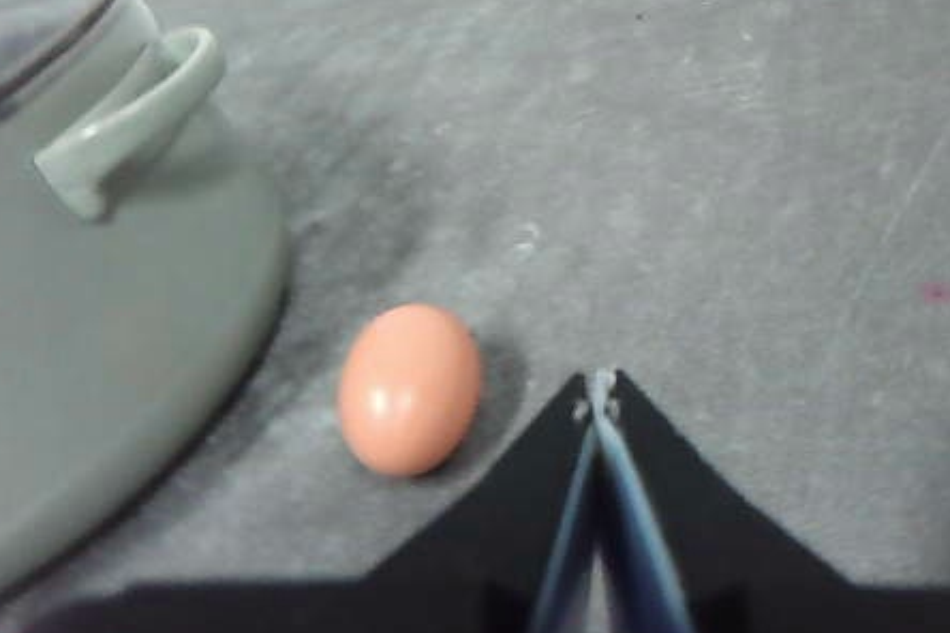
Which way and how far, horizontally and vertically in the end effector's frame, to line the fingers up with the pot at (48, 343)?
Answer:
It's 0.158 metres to the left and 0.064 metres down in the gripper's frame.
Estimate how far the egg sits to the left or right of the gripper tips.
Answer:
Around 0.056 metres to the left.
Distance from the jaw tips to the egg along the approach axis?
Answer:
Estimated 0.131 metres.
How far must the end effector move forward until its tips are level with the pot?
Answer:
Approx. 0.131 metres.
